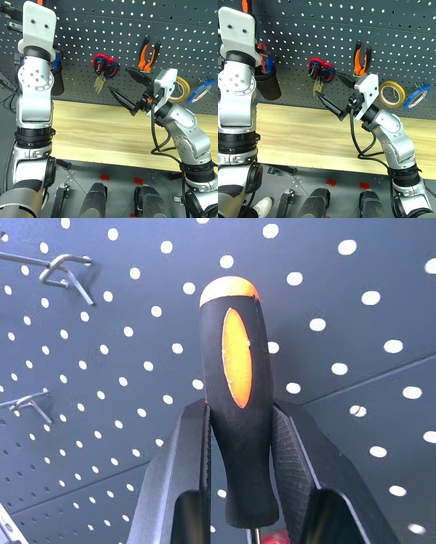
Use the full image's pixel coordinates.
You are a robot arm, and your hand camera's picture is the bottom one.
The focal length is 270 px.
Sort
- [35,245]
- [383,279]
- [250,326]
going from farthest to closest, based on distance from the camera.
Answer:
[35,245] → [383,279] → [250,326]

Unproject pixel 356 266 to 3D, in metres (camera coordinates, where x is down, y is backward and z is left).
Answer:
(-0.052, -0.119, -0.062)

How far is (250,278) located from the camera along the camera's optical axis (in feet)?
0.446

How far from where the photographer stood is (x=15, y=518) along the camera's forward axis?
280mm

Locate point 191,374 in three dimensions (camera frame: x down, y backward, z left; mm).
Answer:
(-4, -159, 15)

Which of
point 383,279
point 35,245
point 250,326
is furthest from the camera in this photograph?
point 35,245

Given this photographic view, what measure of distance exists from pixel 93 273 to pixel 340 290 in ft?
0.466

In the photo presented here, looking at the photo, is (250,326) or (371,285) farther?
(371,285)

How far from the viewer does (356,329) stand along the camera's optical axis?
12.6 centimetres

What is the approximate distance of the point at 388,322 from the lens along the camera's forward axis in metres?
0.120

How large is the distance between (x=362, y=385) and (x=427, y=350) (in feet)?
0.100

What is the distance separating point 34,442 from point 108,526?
97 millimetres

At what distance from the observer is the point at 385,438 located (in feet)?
0.440

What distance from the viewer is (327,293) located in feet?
0.413

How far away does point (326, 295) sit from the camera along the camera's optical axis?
0.126 metres

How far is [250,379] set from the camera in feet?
0.274

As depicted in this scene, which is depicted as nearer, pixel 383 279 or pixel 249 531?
pixel 249 531

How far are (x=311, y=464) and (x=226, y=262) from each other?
0.112 m

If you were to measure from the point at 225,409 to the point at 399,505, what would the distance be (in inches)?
4.90

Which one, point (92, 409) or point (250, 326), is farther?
point (92, 409)

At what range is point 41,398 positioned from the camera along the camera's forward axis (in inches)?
8.22

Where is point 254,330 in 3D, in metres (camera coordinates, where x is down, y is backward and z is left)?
(-0.016, -0.086, -0.012)

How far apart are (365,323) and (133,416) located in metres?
0.148
